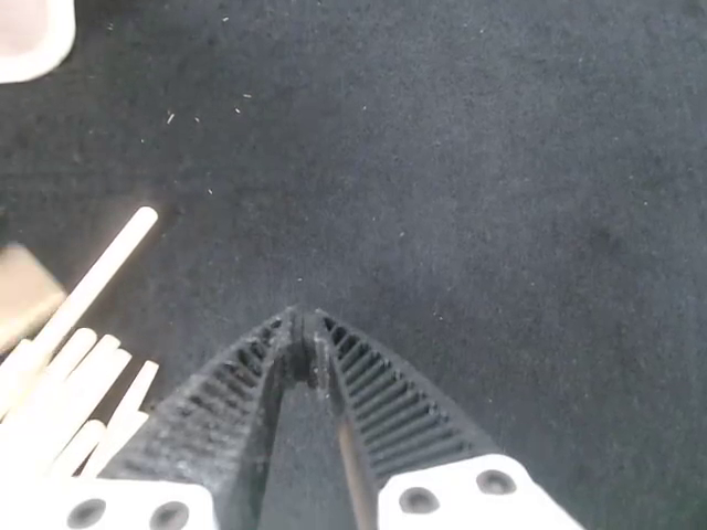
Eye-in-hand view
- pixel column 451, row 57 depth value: 7 in
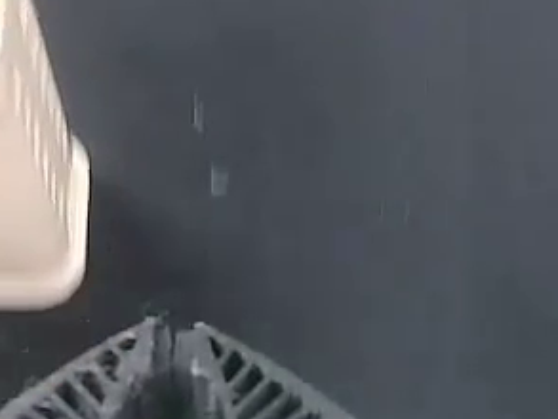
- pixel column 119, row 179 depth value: 13 in
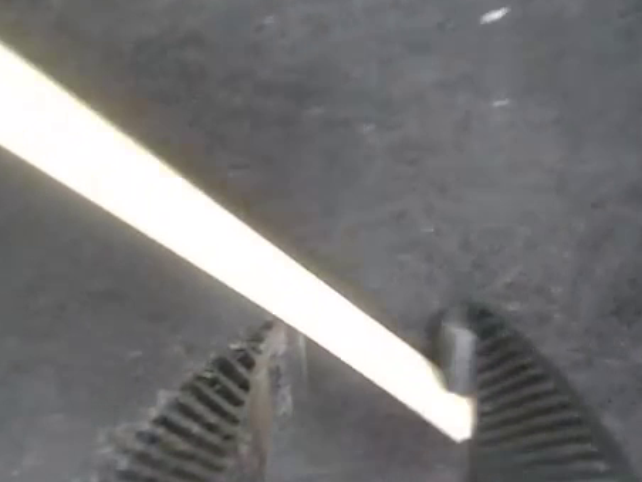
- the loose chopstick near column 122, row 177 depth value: 4 in
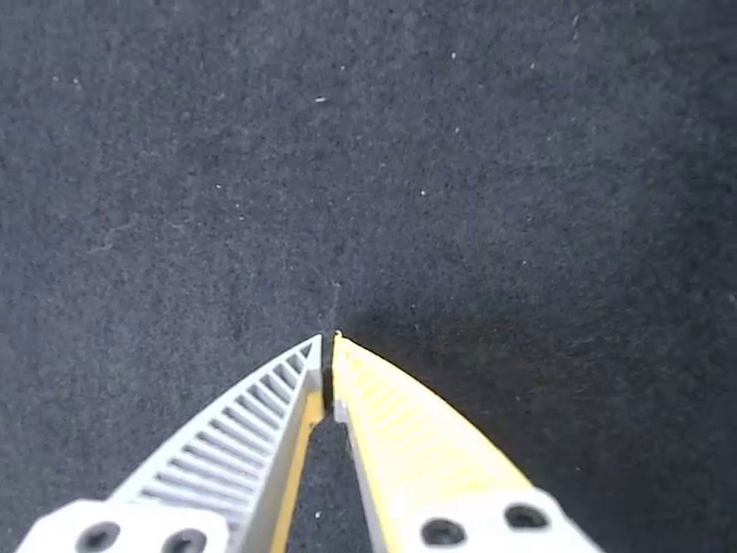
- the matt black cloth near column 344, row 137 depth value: 5 in
